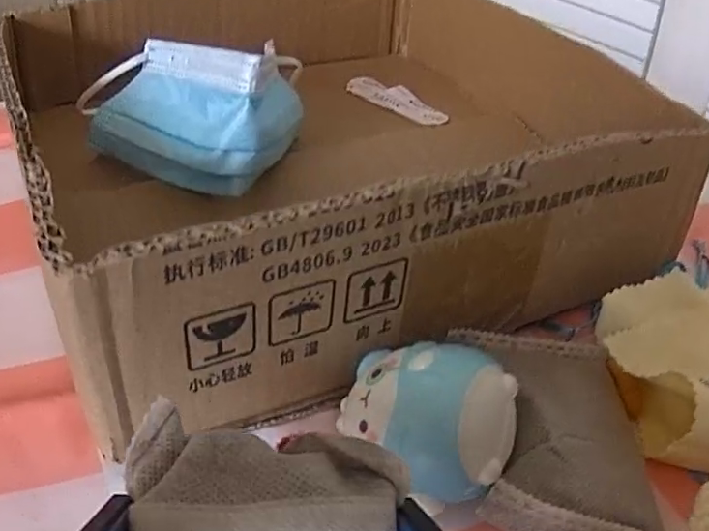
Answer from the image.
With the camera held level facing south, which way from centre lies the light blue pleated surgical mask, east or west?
east
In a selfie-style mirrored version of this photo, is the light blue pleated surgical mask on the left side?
no
